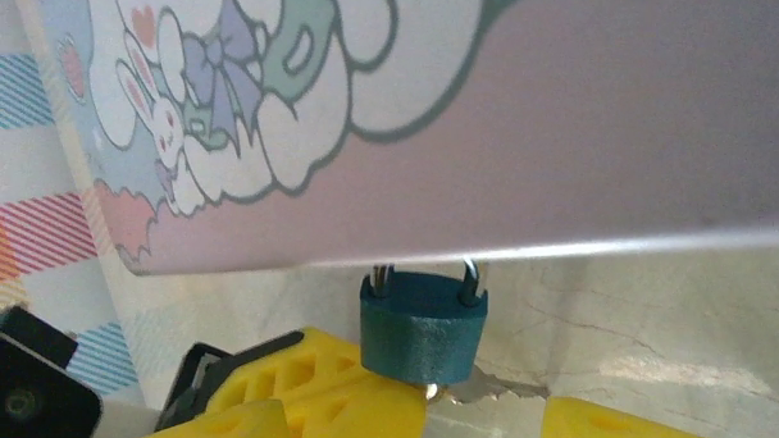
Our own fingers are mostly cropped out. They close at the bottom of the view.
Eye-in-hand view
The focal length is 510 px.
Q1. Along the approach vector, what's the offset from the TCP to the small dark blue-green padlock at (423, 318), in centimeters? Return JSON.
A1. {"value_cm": 1.2}

